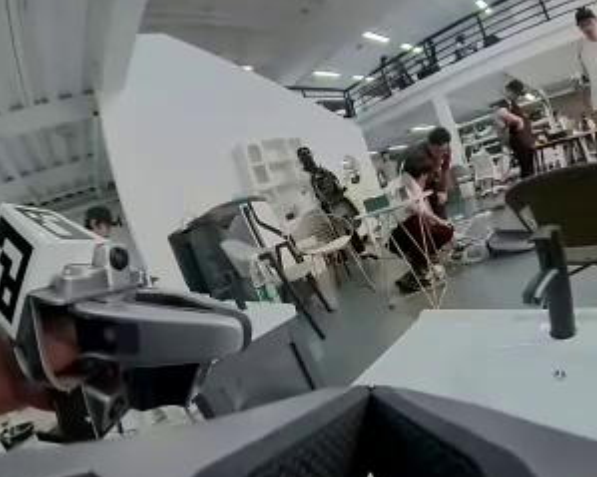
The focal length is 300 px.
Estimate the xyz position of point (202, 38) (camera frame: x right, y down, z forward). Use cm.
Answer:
(-247.2, -468.1, 659.5)

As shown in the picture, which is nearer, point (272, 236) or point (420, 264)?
point (420, 264)

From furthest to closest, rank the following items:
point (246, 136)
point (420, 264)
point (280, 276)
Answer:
point (246, 136)
point (420, 264)
point (280, 276)

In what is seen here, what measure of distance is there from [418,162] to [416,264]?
864mm

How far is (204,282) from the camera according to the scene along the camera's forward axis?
2.618 meters

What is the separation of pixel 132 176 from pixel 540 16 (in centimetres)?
689.9

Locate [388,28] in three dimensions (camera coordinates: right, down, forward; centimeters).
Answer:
(196.1, -522.0, 635.9)

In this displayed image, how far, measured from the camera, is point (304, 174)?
4468 mm

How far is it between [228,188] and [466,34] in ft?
19.674

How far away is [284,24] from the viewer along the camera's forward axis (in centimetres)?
694.5

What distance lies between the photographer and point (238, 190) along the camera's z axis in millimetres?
3646

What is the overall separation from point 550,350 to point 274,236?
241.7 cm

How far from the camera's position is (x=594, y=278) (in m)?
1.080

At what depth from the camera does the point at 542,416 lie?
25.3 cm

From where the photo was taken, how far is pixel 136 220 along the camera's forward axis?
2.556 meters

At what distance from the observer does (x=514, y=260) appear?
1743mm

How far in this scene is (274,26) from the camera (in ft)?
22.851

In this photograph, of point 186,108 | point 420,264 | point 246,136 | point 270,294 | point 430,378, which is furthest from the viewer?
point 246,136

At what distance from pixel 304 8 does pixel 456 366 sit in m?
8.336

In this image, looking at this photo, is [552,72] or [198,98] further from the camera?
[552,72]

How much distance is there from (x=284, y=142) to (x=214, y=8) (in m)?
4.318

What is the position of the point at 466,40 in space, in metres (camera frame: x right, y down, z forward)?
(3.425, -4.427, 5.220)

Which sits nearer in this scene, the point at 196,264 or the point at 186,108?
the point at 196,264
